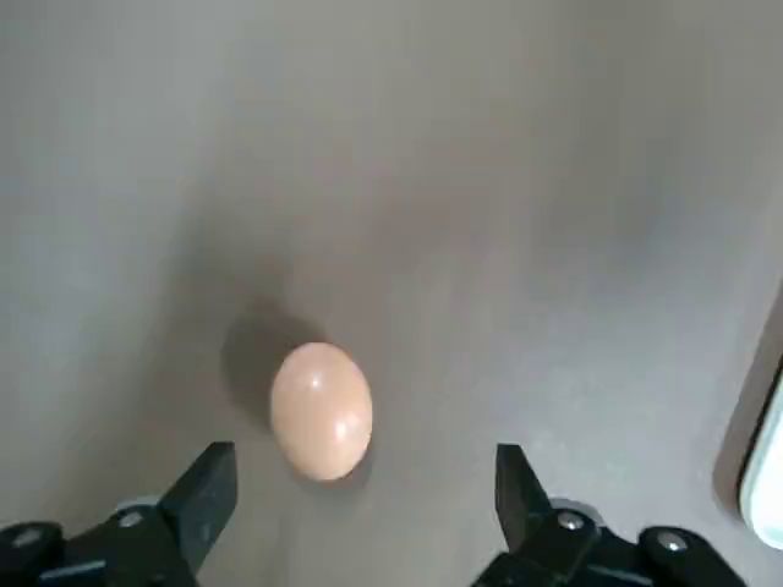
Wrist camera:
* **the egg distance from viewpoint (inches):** 6.7
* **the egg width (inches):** 1.5
